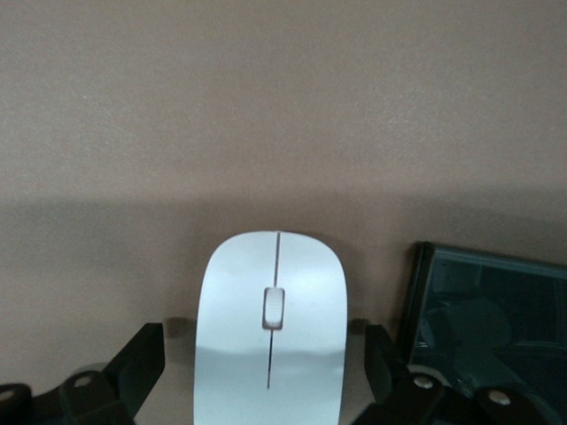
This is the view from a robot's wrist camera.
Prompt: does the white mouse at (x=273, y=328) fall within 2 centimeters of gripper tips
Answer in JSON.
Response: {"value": false}

